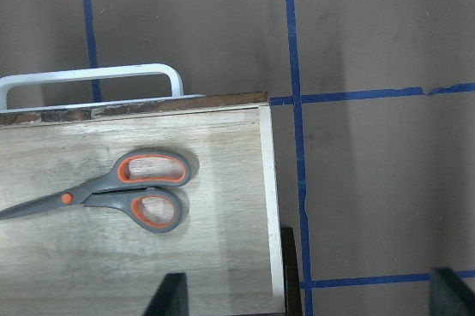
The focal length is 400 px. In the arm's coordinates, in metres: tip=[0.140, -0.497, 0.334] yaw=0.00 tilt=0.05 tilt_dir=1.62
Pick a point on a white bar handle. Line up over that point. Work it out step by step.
White bar handle: pixel (9, 81)
Going straight down, the gripper lands at: (289, 167)
Gap right in the picture: about -0.243 m
Gap up in the picture: about 0.100 m
Picture right, in the arm's axes = (cos(yaw), sin(yaw)) = (cos(0.00), sin(0.00)) = (1.000, 0.000)
Picture up, in the arm's axes = (-sin(yaw), cos(yaw)) = (0.000, 1.000)
Move = gap right * picture right + gap up * picture up = -0.243 * (1.000, 0.000) + 0.100 * (0.000, 1.000) = (-0.243, 0.100) m
Goal = tip + move = (0.140, -0.497) + (-0.243, 0.100) = (-0.103, -0.397) m
Length of the move = sqrt((-0.243)^2 + 0.100^2) = 0.263 m
Lined up already (within 0.02 m)? 0.263 >= 0.02, so no
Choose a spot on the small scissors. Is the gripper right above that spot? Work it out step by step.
Small scissors: pixel (129, 188)
Going straight down, the gripper lands at: (289, 167)
Gap right in the picture: about -0.153 m
Gap up in the picture: about -0.001 m
Picture right, in the arm's axes = (cos(yaw), sin(yaw)) = (cos(0.00), sin(0.00)) = (1.000, 0.000)
Picture up, in the arm's axes = (-sin(yaw), cos(yaw)) = (0.000, 1.000)
Move = gap right * picture right + gap up * picture up = -0.153 * (1.000, 0.000) + (-0.001) * (0.000, 1.000) = (-0.153, -0.001) m
Goal = tip + move = (0.140, -0.497) + (-0.153, -0.001) = (-0.013, -0.498) m
Length of the move = sqrt((-0.153)^2 + (-0.001)^2) = 0.153 m
Lined up (within 0.02 m)? 0.153 >= 0.02, so no
